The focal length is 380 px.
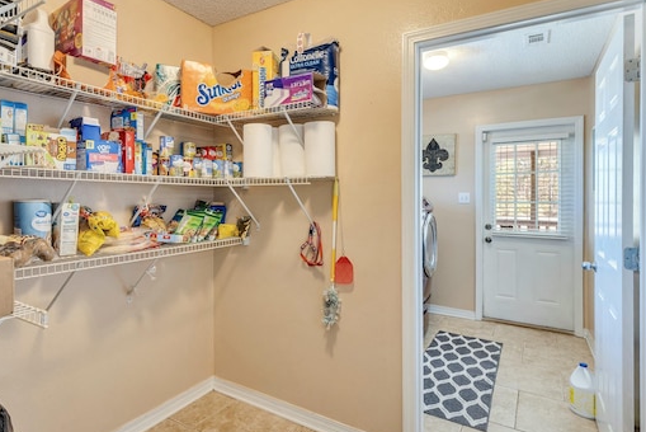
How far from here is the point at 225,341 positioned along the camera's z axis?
8.03ft

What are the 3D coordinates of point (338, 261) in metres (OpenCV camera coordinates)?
(0.07, 0.24, 2.01)

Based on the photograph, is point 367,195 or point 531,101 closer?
point 367,195

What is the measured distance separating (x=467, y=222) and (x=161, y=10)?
345cm

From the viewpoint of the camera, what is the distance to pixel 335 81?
6.23ft

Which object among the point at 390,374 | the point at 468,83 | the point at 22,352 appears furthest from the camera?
the point at 468,83

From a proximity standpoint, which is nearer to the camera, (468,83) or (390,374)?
(390,374)

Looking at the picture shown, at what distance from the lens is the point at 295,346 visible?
2198 mm

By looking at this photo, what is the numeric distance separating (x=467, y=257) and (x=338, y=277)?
2589 millimetres

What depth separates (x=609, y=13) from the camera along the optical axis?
149 centimetres

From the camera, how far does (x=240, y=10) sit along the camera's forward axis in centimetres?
218

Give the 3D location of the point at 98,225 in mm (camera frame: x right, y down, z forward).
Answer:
(-974, 41, 1566)

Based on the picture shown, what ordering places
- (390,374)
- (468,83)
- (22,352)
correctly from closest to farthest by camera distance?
(22,352), (390,374), (468,83)

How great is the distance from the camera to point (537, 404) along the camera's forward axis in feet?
8.24

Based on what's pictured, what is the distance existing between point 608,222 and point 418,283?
3.14 feet

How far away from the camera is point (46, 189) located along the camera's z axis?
1.54m

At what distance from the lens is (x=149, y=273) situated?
199cm

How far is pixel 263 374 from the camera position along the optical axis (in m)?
2.31

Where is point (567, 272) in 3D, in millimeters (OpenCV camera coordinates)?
(2307, 528, 3766)

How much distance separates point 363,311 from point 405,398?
437mm

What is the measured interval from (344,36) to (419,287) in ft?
4.35

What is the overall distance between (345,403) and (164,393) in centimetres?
104

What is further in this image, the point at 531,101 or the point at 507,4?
the point at 531,101
